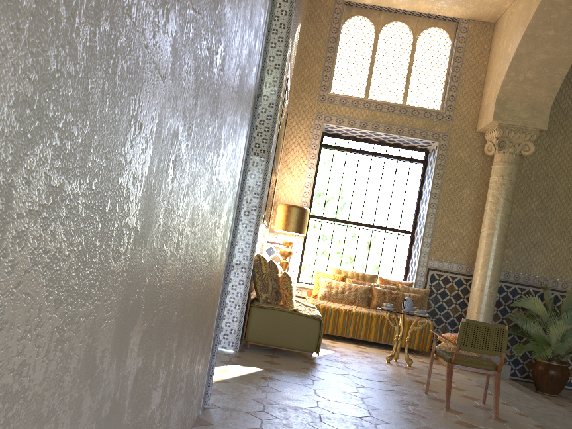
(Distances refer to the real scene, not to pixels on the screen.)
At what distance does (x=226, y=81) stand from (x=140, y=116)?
1.88 m

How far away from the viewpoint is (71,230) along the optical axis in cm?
154

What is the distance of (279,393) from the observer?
22.3 ft

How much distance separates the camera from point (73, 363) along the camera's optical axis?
1.70m

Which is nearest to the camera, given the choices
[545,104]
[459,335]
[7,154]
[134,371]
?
[7,154]

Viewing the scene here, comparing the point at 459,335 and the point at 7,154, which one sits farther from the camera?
the point at 459,335

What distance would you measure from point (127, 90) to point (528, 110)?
13.0 m

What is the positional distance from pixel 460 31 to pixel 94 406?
47.3 feet

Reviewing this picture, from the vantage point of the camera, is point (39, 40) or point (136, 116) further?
point (136, 116)

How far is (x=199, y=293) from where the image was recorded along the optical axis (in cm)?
412

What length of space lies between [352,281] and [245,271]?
505 cm

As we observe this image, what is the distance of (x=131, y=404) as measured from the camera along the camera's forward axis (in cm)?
254

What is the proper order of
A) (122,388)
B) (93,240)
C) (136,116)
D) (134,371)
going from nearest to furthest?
(93,240) < (136,116) < (122,388) < (134,371)

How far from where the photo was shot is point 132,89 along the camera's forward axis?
6.24ft

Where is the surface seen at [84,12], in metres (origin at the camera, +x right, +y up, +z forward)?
(-0.49, 0.48, 1.44)

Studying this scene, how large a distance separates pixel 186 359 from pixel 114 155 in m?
2.47

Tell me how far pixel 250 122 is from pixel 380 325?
8141mm

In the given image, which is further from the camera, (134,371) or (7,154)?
(134,371)

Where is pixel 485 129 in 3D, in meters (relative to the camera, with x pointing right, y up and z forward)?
(4.66, 1.97, 14.07)

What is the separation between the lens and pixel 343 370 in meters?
9.14

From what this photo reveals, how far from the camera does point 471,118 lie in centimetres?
1444

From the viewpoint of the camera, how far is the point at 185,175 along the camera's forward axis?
296cm

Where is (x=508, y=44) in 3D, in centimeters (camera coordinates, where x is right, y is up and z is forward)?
(481, 365, 1319)
